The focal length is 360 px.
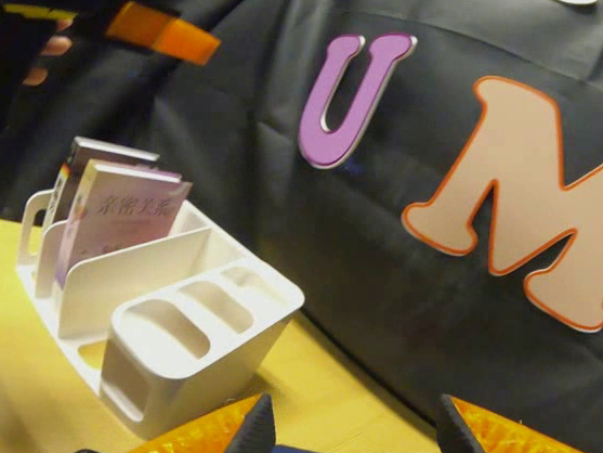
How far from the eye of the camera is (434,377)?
52.1 cm

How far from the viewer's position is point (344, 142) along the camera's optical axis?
599 mm

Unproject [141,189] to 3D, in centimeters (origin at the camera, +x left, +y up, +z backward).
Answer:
(20.4, 5.5, -40.4)

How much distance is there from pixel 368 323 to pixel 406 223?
0.229 m

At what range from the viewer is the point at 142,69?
817 millimetres

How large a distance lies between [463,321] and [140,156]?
553 mm

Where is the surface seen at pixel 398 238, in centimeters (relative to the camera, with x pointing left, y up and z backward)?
(-16.2, -2.3, -56.2)

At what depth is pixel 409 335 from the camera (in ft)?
1.829

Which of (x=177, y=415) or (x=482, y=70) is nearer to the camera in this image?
(x=177, y=415)

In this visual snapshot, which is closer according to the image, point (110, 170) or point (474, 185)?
point (110, 170)

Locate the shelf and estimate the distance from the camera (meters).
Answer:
(194, 339), 0.324 meters

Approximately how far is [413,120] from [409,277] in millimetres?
298

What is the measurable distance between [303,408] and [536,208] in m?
0.492

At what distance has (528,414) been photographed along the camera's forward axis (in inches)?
15.49

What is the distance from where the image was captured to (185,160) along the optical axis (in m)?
0.867

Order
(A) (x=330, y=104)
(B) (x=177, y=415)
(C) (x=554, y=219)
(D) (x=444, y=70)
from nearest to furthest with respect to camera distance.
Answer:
(B) (x=177, y=415), (C) (x=554, y=219), (D) (x=444, y=70), (A) (x=330, y=104)

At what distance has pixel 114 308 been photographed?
403 millimetres

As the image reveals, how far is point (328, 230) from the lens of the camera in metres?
0.659
